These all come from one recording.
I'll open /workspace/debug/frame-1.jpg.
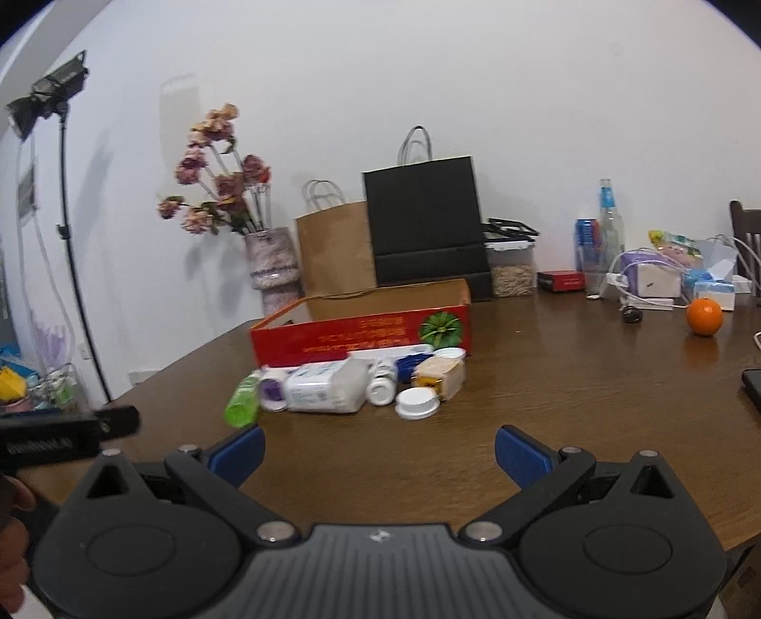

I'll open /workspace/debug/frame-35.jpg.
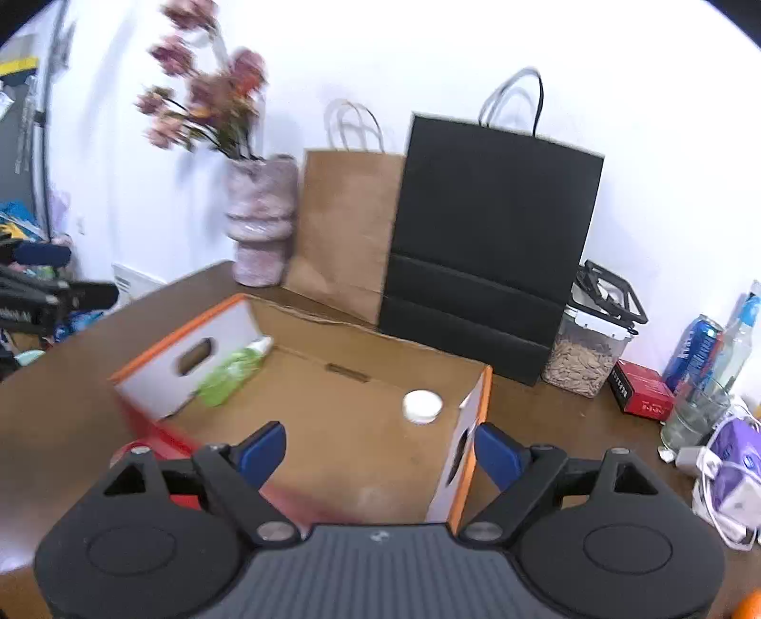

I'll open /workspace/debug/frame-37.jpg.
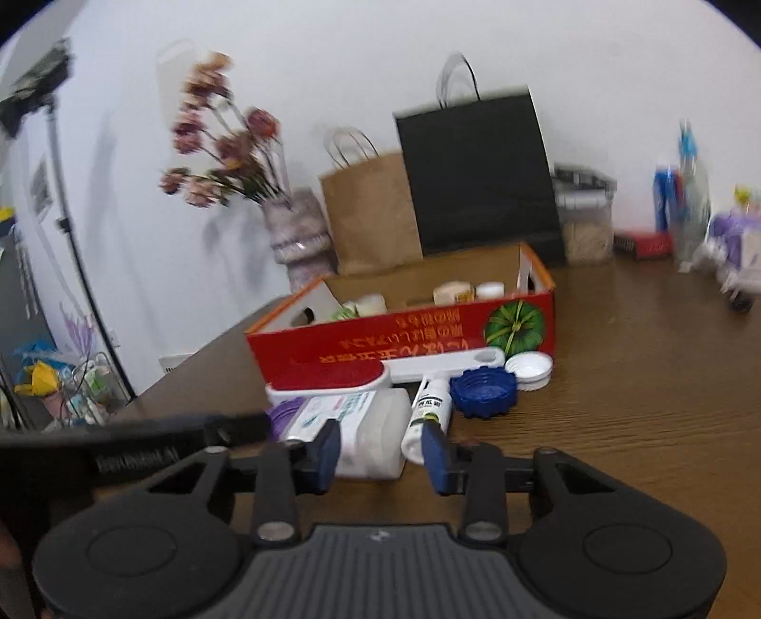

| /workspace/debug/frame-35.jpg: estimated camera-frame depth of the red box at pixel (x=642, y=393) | 0.41 m. |
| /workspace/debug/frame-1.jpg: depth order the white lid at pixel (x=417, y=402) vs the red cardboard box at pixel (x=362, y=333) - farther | The red cardboard box. |
